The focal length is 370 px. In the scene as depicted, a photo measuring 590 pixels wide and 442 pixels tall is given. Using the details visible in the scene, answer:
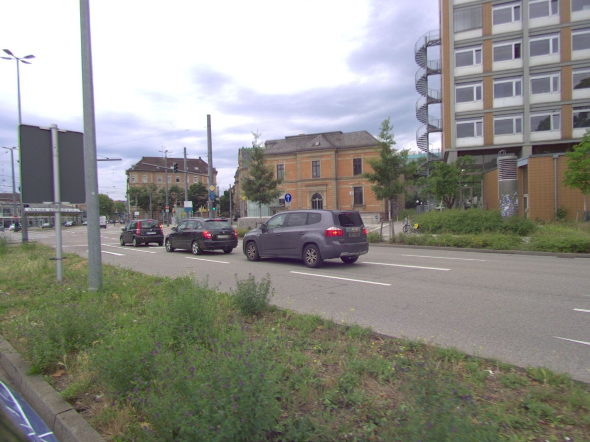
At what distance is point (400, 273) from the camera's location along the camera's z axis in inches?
363

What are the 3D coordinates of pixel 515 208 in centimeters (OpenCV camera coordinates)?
(1203, -68, 1966)

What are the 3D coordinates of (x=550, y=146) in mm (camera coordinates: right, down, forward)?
(24896, -7092, 35028)

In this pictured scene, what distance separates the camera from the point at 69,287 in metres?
7.91

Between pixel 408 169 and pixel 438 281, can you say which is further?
pixel 408 169

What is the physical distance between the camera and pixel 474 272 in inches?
369

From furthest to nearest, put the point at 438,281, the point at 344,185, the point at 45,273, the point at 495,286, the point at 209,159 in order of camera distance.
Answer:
the point at 344,185, the point at 209,159, the point at 45,273, the point at 438,281, the point at 495,286

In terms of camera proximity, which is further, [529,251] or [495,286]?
[529,251]

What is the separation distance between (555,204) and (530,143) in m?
13.4

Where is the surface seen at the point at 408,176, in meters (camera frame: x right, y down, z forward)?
(5.71, -2.15, 18.27)

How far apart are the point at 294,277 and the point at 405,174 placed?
11360 mm

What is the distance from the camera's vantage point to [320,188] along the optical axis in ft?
179

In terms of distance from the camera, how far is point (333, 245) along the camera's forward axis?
965 centimetres

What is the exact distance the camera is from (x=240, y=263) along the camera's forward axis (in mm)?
12347

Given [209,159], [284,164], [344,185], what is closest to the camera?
[209,159]

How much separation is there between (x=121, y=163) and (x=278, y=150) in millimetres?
30722

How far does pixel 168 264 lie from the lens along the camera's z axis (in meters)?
12.2

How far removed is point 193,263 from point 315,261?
4601 millimetres

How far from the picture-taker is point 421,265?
1108 cm

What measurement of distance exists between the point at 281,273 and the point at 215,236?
549cm

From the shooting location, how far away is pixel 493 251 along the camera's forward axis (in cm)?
1439

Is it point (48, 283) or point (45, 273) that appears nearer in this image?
point (48, 283)

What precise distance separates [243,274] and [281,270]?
1132 mm
